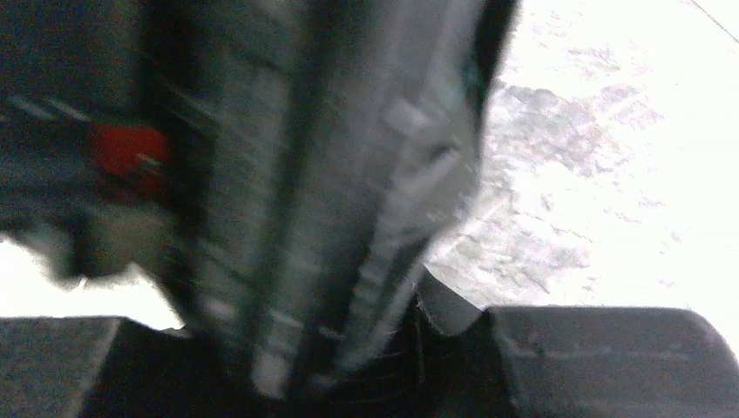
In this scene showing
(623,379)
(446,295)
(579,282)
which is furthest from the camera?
(579,282)

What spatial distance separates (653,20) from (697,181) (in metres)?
0.069

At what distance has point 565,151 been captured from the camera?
155 mm

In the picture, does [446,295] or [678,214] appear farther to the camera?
[678,214]

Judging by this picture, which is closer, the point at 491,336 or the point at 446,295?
the point at 491,336

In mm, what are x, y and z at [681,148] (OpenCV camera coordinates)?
(126, -24, 154)

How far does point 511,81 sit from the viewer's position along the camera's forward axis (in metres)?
0.156

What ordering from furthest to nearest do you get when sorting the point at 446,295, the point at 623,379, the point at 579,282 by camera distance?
the point at 579,282
the point at 446,295
the point at 623,379

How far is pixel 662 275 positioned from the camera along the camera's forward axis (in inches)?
5.97

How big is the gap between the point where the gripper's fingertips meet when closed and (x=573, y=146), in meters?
0.097

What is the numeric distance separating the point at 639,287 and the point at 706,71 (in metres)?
0.094

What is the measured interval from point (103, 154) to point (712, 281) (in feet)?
0.666

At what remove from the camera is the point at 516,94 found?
156 millimetres

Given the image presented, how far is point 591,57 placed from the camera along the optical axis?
156 millimetres

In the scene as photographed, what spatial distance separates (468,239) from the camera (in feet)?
0.506

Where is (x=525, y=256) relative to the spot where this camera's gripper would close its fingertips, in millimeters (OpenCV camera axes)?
(67, 1, 4)

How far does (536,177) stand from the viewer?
15.5 cm

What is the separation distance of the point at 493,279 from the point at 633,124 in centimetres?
8.7

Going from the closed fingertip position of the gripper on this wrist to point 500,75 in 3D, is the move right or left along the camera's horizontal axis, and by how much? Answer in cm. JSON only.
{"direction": "right", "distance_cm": 5.7}

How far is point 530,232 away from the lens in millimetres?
154

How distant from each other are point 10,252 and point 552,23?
248 mm

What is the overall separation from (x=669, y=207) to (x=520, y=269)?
66 millimetres

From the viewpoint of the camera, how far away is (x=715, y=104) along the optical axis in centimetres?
15.4

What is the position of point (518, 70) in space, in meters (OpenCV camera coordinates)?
(0.059, -0.057, 0.157)

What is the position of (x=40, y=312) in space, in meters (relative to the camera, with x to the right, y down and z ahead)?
(-0.141, 0.044, 0.157)

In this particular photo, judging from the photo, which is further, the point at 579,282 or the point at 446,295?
the point at 579,282
